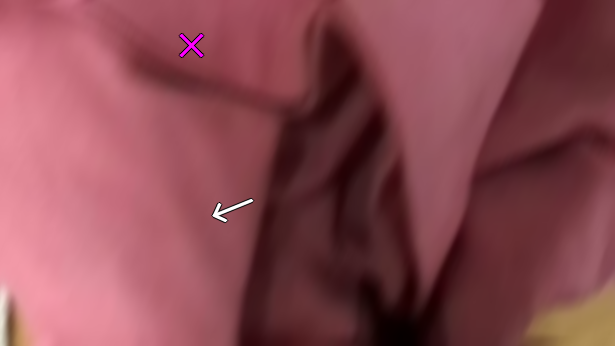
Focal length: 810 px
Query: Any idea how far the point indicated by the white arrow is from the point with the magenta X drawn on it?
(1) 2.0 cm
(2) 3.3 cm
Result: 2
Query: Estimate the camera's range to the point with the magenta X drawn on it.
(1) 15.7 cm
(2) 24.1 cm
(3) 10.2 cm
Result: 1
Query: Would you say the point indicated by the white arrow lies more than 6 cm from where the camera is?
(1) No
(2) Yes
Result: 2
